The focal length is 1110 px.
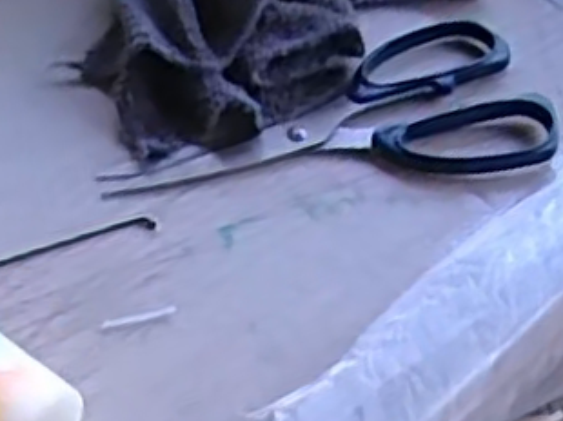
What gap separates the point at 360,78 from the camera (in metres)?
0.475

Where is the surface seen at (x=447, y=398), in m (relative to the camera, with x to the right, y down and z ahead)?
(0.058, 0.065, 0.381)

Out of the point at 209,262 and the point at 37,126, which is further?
the point at 37,126

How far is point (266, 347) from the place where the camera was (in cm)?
39.0

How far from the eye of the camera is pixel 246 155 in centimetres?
45.3

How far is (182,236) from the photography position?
423 millimetres

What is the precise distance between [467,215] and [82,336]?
0.510 feet

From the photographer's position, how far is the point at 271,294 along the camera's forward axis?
0.406m

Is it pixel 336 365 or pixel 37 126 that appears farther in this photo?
pixel 37 126

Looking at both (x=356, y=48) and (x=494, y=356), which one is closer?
(x=494, y=356)

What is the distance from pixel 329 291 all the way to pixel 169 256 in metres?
0.062

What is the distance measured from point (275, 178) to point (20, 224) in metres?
0.101

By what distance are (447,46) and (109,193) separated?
0.166 m

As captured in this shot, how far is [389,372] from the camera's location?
38.4 centimetres

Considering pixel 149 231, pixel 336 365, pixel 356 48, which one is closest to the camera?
pixel 336 365

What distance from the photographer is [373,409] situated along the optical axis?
375 millimetres

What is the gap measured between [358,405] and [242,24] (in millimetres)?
179

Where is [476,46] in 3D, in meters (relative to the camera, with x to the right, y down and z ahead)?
(0.087, -0.073, 0.492)

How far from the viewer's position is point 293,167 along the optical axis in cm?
44.9

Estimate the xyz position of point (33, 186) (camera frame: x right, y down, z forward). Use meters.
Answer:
(-0.098, -0.010, 0.440)

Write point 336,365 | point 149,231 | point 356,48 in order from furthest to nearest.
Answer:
point 356,48 > point 149,231 > point 336,365

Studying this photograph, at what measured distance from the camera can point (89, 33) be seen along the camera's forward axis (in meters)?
0.494

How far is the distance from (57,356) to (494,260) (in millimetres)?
165
